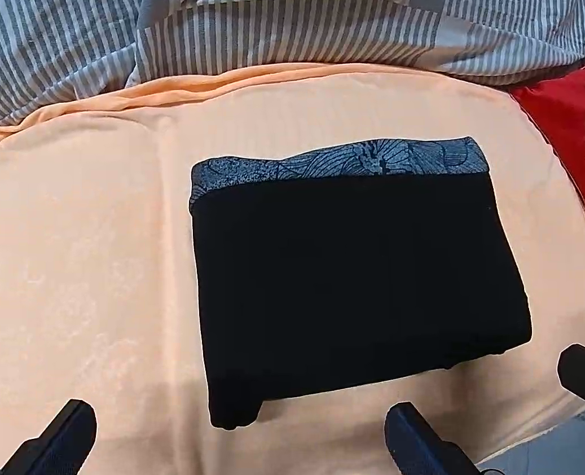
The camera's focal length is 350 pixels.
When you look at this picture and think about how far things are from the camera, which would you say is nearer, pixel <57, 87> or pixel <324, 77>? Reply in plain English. The closer one is pixel <57, 87>.
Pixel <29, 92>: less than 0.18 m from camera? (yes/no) no
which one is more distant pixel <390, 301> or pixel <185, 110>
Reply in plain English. pixel <185, 110>
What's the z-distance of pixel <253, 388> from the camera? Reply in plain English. Pixel <253, 388> sits about 0.20 m away.
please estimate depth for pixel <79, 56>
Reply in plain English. I'd estimate 0.32 m.
